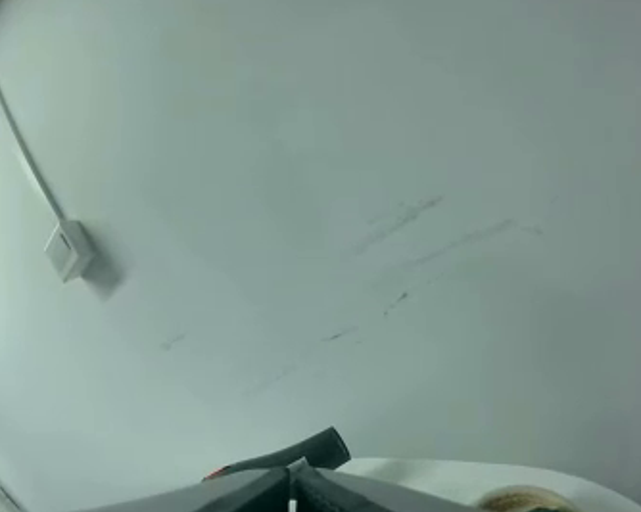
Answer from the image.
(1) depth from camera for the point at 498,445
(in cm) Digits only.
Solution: 36.1
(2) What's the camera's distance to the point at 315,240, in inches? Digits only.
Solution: 15.3
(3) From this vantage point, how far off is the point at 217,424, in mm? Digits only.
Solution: 472
